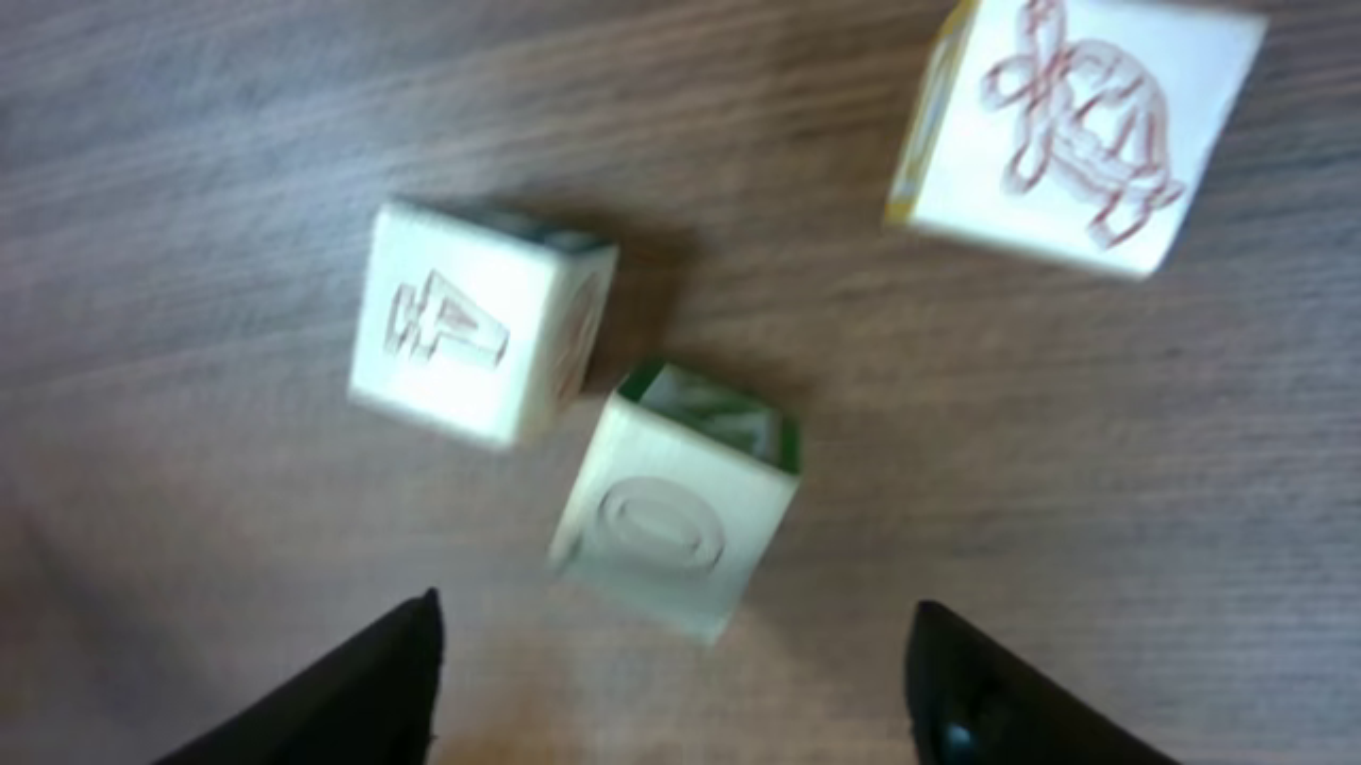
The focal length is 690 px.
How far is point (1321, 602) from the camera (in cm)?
11.7
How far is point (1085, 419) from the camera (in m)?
0.117
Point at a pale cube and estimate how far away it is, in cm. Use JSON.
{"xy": [1079, 92], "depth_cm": 7.9}
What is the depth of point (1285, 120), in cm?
10.2
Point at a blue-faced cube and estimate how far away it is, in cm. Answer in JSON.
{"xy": [490, 279], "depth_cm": 9.7}
